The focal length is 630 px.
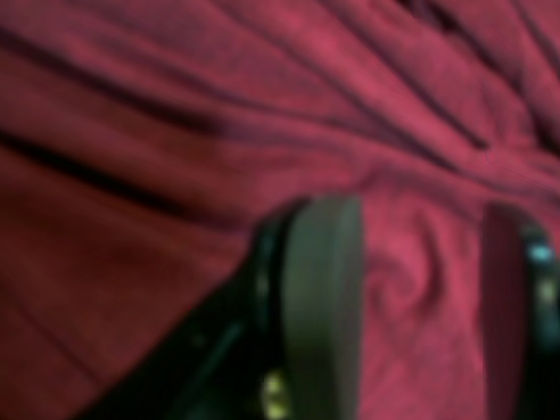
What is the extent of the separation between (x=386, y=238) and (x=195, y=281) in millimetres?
66

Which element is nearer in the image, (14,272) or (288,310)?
(288,310)

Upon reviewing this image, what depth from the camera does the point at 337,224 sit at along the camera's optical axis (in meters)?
0.093

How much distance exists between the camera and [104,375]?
182 mm

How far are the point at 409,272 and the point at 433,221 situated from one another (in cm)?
2.3

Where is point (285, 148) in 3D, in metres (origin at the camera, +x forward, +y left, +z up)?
(0.219, -0.003, 0.020)

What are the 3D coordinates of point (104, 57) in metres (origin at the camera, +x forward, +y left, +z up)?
(0.209, 0.051, 0.045)

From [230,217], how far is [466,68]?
0.372 ft

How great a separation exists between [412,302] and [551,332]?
13.6 centimetres

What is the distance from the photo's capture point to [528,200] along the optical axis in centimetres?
24.0

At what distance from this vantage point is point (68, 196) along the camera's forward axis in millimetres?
197

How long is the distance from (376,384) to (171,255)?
0.250 ft

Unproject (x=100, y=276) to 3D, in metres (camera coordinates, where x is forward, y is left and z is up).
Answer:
(0.192, 0.050, -0.020)

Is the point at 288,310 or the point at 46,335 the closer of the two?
the point at 288,310

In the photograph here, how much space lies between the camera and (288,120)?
0.221m

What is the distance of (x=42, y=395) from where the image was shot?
0.177 meters

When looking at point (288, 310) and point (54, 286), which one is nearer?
point (288, 310)

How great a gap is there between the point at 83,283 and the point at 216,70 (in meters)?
0.081

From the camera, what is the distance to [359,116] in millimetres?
229

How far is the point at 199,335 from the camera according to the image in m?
0.082

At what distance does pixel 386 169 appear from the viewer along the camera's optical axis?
0.227 m
